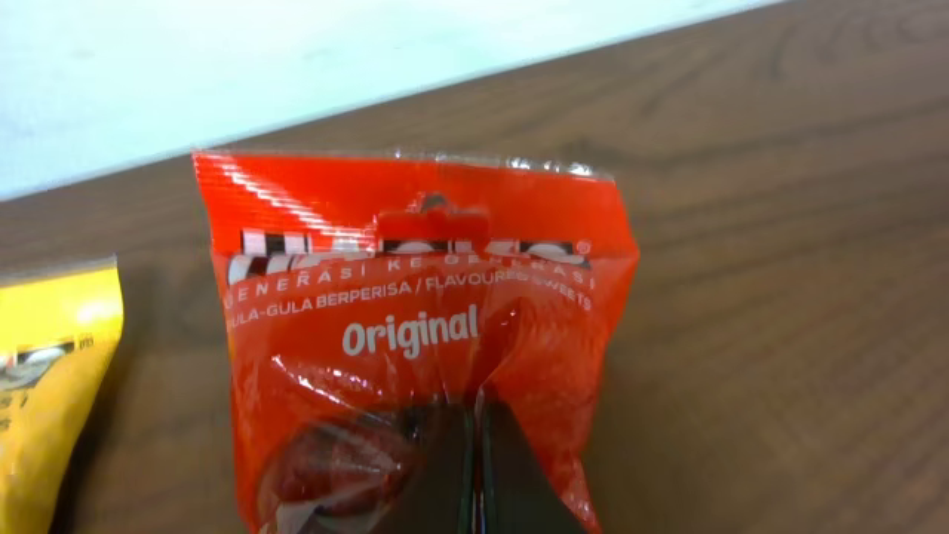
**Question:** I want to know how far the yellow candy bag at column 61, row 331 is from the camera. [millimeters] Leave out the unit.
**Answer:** 137

